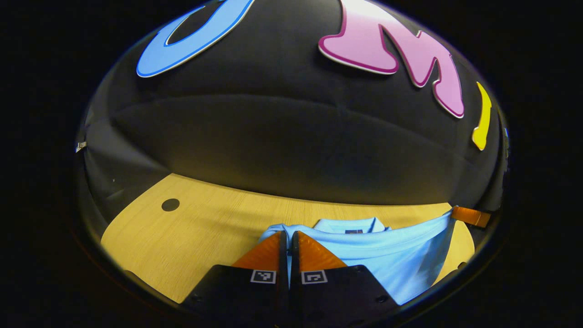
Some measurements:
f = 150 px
> For this image, determine the depth of the spot at column 191, row 236. [cm] Use a full sentence.
The depth of the spot at column 191, row 236 is 21.3 centimeters.
> Is the spot at column 389, row 110 more in the foreground than the spot at column 233, row 143? (Y/N)
Y.
> The spot at column 291, row 171 further away than the spot at column 336, row 202? (Y/N)
N.
